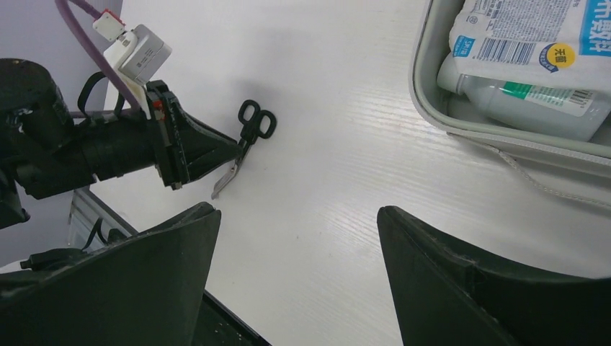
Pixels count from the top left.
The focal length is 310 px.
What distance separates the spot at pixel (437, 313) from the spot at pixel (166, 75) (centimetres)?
53.2cm.
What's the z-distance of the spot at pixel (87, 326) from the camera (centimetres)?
6.0cm.
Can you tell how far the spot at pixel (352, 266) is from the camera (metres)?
0.310m.
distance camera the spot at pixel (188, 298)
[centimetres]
11.1cm.
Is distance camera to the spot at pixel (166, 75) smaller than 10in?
No.
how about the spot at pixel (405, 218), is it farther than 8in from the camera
No.
